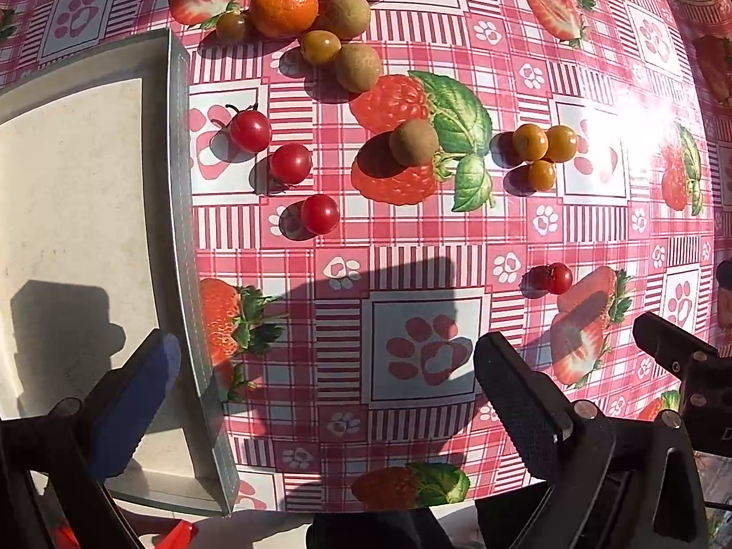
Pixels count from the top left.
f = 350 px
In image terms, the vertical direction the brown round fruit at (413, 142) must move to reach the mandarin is up.
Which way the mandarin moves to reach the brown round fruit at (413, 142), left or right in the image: right.
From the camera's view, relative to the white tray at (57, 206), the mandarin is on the right.
